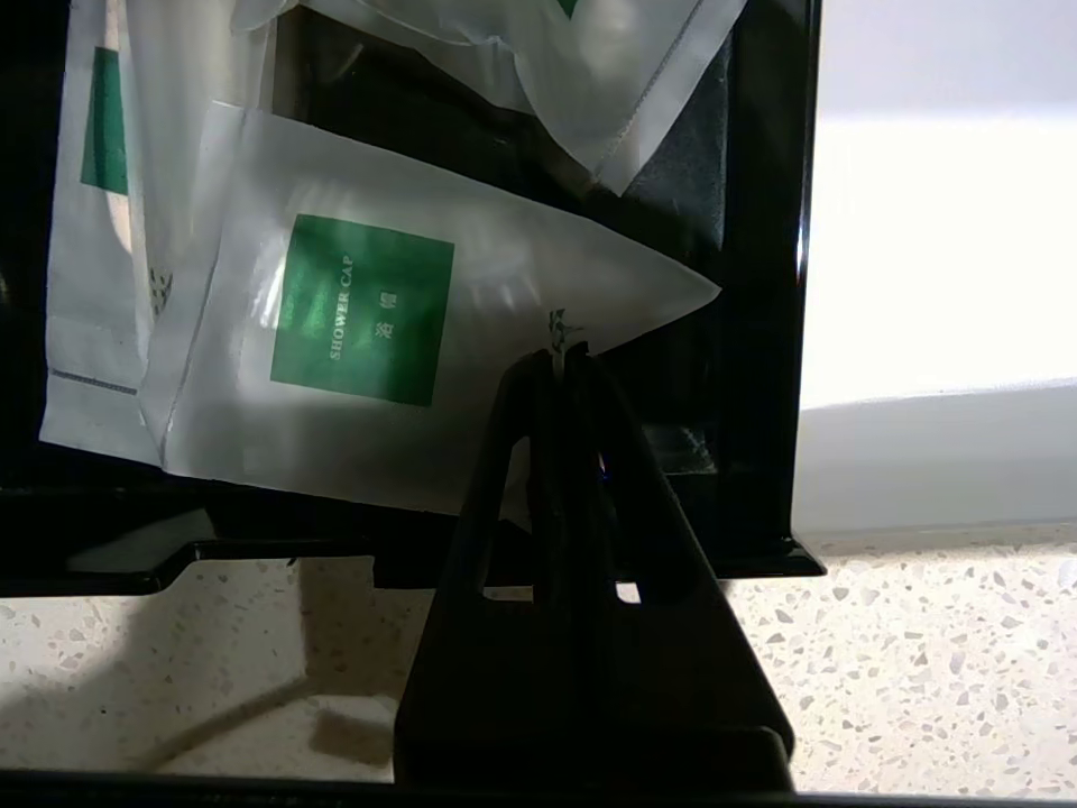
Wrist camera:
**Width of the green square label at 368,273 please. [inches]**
Approximately 1.3 inches.

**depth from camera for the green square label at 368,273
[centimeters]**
14.3 centimeters.

